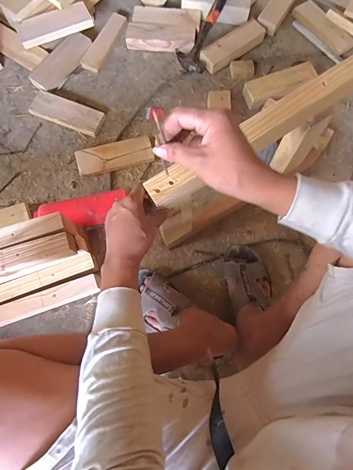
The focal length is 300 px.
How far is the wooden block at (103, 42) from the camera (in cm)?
85.7
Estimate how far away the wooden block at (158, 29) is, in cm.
86.5
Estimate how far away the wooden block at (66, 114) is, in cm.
80.2
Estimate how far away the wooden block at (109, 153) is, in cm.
77.5
